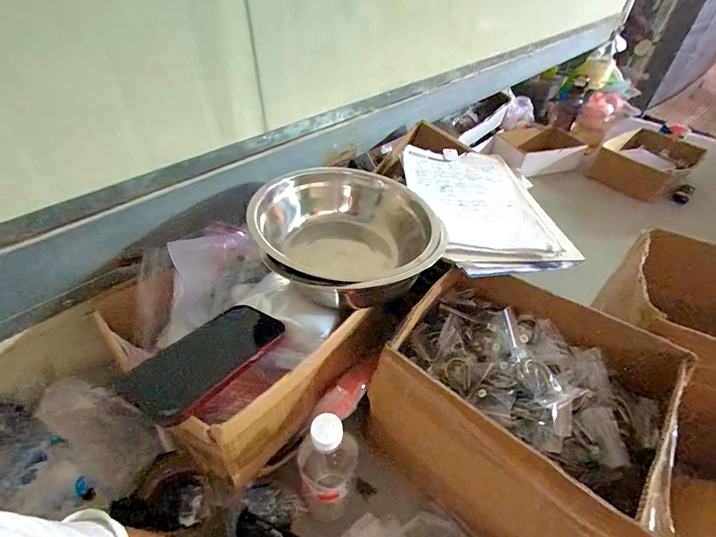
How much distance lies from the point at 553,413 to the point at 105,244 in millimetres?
578

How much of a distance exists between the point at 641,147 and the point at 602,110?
17.5 cm

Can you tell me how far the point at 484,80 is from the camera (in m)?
0.945

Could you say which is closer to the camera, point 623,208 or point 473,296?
point 473,296

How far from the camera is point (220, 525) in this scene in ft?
1.424

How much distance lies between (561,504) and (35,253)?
24.09 inches

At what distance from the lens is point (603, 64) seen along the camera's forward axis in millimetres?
1509

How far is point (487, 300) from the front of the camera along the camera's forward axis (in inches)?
20.64

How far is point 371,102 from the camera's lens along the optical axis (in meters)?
0.678

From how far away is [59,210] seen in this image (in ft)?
1.337

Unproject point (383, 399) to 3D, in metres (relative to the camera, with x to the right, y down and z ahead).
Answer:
(0.032, 0.162, 0.450)

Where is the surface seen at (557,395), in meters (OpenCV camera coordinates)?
(0.229, 0.147, 0.419)

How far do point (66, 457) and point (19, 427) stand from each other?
2.64 inches

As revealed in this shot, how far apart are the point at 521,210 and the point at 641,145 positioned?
942mm

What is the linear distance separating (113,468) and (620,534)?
0.569 m

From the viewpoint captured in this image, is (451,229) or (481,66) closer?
(451,229)

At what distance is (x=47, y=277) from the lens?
434 millimetres

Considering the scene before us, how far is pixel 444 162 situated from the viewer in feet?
2.332

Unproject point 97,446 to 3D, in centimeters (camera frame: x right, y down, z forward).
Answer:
(-33.9, 23.2, 47.4)

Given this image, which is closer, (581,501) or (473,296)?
(581,501)

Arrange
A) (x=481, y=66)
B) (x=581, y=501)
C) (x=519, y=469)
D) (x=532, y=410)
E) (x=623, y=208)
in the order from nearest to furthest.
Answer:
1. (x=581, y=501)
2. (x=519, y=469)
3. (x=532, y=410)
4. (x=481, y=66)
5. (x=623, y=208)

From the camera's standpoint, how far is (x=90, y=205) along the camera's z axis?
42.7 cm

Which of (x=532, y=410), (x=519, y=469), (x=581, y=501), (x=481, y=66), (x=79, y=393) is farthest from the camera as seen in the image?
(x=481, y=66)
